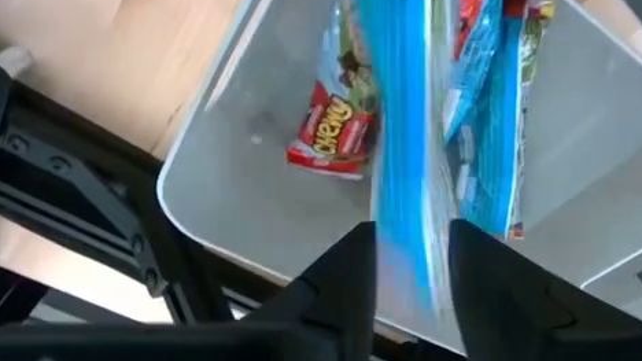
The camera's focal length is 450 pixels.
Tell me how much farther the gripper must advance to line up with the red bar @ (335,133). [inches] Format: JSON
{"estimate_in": 4}
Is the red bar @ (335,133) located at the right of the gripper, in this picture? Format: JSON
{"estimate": false}
